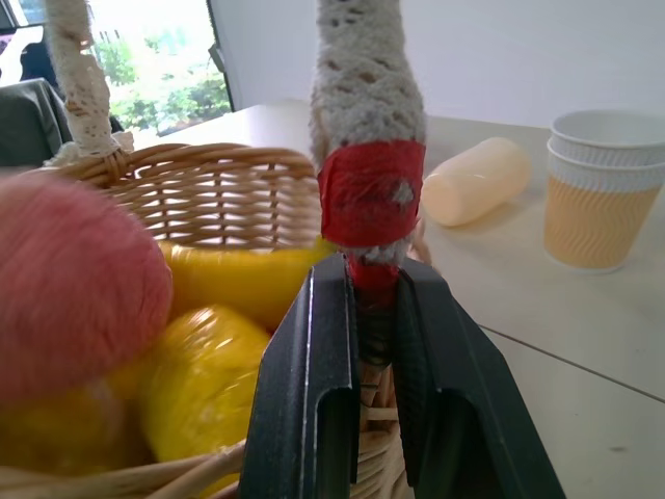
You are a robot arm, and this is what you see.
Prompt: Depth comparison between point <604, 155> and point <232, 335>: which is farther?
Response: point <604, 155>

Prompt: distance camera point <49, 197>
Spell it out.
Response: twelve centimetres

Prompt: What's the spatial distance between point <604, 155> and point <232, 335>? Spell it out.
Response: twenty-five centimetres

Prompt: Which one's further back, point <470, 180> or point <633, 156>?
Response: point <470, 180>

